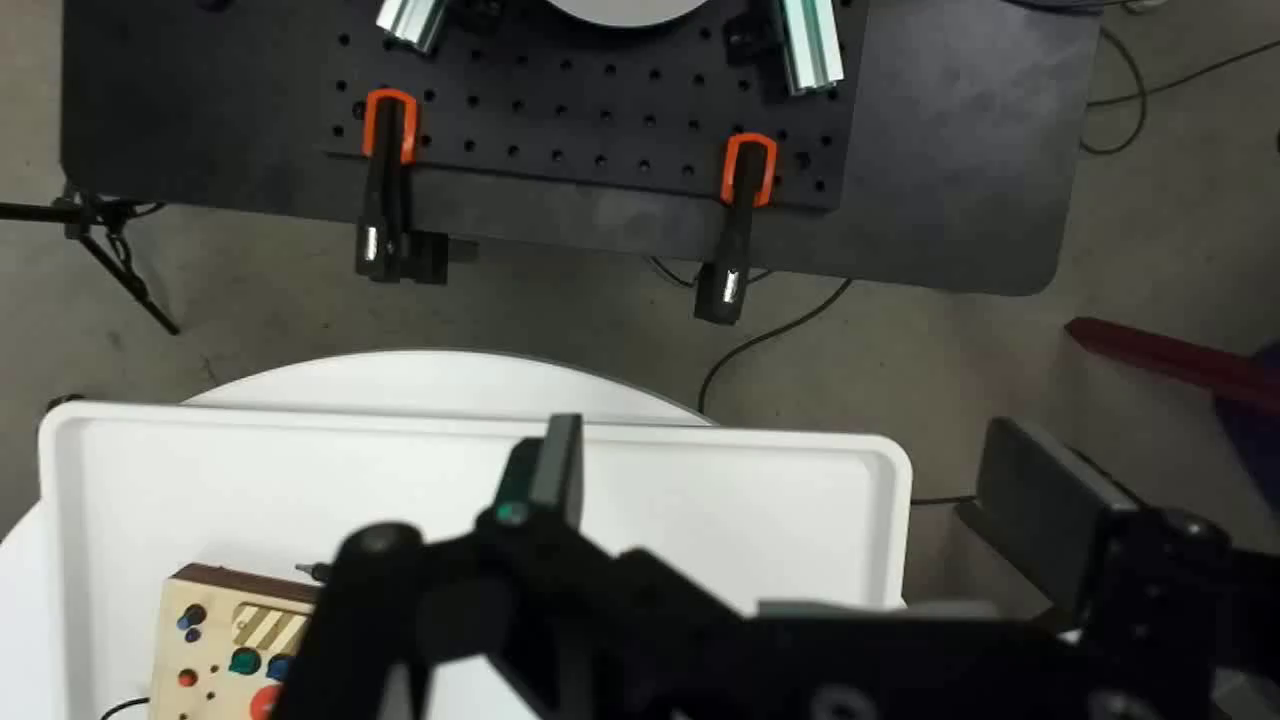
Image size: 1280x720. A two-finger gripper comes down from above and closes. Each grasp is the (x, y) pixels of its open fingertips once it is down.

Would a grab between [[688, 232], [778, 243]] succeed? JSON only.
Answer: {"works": true}

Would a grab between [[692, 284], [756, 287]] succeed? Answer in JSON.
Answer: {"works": true}

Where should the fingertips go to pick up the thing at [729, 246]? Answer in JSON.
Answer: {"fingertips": [[704, 225], [763, 235]]}

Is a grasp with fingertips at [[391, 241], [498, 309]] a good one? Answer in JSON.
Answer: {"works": false, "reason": "finger_hits_object"}

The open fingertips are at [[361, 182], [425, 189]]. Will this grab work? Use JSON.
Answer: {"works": true}

